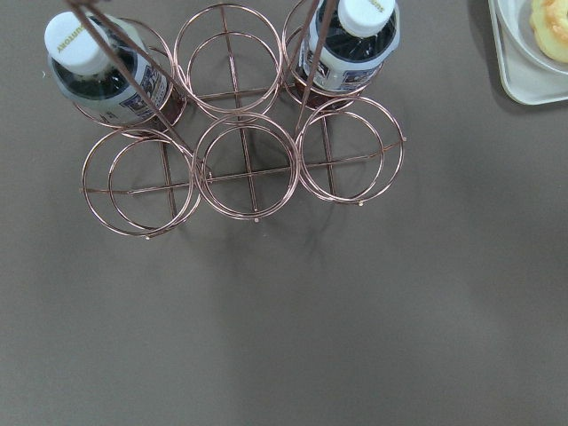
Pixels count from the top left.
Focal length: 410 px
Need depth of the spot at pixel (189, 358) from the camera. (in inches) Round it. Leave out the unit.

18

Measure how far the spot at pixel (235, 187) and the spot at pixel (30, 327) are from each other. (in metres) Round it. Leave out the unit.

0.26

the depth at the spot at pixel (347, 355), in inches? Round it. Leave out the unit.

18

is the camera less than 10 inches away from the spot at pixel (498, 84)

No.

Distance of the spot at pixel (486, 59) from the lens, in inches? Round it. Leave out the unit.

18

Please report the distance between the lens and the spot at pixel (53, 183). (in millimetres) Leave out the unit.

435

